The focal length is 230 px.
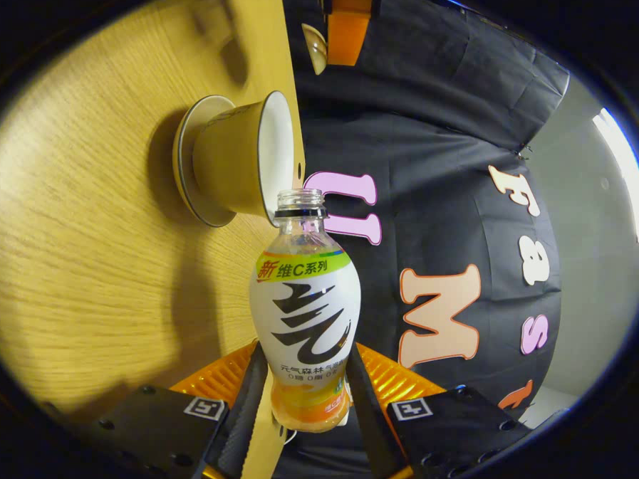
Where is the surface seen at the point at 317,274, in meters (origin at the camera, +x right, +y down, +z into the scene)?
(-0.001, 0.016, 0.092)

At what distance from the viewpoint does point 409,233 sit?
894mm

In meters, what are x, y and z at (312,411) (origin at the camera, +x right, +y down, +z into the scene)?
(-0.003, 0.122, 0.104)

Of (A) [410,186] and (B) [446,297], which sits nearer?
(B) [446,297]

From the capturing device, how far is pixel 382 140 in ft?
3.369

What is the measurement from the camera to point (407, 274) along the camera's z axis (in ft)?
2.692

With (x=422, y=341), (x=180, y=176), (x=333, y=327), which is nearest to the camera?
(x=180, y=176)

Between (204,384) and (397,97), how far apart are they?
128.1 cm

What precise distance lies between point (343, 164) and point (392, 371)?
41.05 inches

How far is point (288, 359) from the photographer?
9.5 centimetres

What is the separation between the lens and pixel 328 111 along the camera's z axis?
97.7cm

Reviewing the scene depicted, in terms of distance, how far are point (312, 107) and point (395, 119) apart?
439 mm

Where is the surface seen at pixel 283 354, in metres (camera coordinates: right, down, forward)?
(-0.017, 0.062, 0.095)

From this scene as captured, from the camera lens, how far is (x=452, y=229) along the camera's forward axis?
88.9 centimetres

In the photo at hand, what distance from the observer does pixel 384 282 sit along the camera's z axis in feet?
2.753

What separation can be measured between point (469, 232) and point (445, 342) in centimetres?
55.5

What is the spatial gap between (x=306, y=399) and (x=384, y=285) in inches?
30.82

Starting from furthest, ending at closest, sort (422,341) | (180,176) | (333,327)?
1. (422,341)
2. (333,327)
3. (180,176)

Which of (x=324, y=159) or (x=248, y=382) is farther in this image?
(x=324, y=159)

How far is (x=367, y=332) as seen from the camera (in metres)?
0.789

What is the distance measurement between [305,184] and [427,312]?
2.549ft

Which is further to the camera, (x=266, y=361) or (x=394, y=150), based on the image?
(x=394, y=150)

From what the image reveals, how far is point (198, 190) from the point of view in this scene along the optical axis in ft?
0.279
